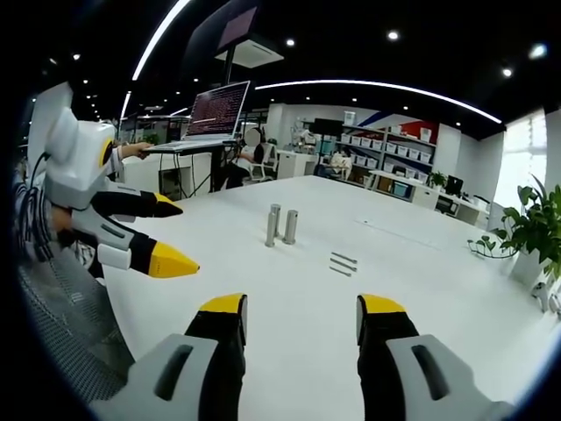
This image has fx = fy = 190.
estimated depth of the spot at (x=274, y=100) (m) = 5.40
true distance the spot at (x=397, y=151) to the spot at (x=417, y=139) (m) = 0.71
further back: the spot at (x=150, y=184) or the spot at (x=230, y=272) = spot at (x=150, y=184)
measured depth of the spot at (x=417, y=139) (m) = 3.73
